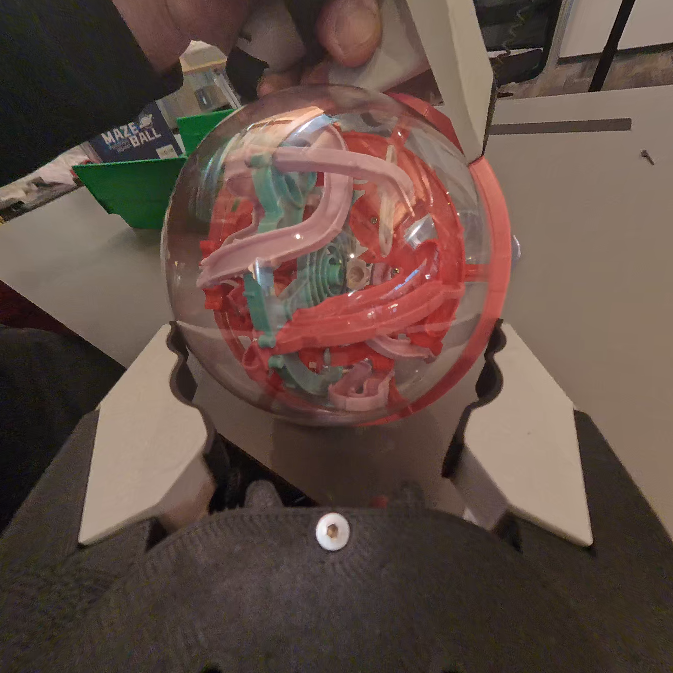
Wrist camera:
Query: I need the depth offset of the surface at 570,58 relative to the surface at 417,134, please.
Result: 3.00 m
Query: How far into the scene is the surface at 309,399, counting from the camera?
Result: 0.11 m
Query: Please tell me the depth of the surface at 359,392 as seen from the camera.
Result: 0.11 m
Query: I'd like the distance from the camera to the surface at 307,208.
Result: 0.10 m
